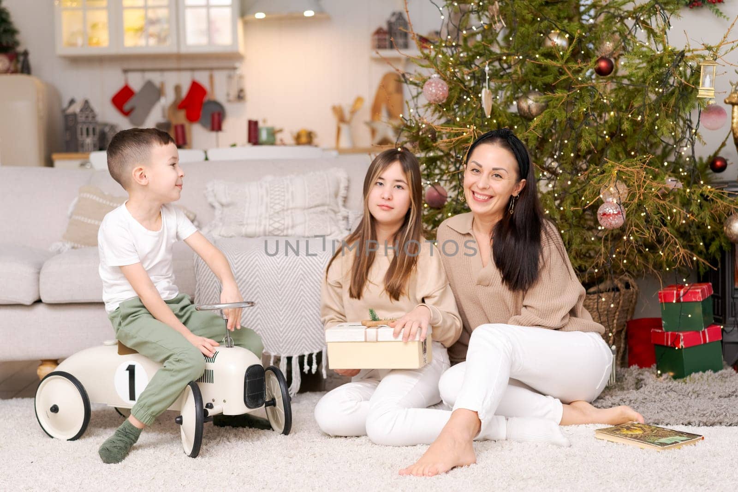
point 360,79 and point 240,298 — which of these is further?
point 360,79

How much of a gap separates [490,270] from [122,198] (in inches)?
61.4

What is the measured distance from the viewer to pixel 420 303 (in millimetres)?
1738

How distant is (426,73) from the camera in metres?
4.17

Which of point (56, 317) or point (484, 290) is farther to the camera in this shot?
point (56, 317)

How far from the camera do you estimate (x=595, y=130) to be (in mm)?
2043

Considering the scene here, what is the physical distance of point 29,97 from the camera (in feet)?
14.4

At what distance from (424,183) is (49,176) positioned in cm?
157

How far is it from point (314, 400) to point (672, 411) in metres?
0.97

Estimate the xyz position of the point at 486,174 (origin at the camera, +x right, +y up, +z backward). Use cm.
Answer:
(29, 18, -170)

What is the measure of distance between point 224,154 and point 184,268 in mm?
1596

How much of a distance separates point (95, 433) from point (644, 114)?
1.71 metres

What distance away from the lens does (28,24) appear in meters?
4.89

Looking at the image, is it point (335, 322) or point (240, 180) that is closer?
point (335, 322)

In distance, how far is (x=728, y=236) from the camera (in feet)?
6.65

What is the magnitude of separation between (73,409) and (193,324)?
340mm

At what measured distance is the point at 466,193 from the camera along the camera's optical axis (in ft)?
5.73

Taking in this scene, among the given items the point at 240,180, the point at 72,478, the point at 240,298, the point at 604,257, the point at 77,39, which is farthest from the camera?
the point at 77,39

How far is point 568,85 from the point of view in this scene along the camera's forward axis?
2.09 m

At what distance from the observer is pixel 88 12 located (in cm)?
450

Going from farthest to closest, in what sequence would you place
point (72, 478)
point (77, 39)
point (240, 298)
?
point (77, 39)
point (240, 298)
point (72, 478)

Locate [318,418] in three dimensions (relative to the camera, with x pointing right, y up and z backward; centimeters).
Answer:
(-12, -41, -165)

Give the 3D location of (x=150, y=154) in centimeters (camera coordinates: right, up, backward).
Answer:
(-53, 22, -168)
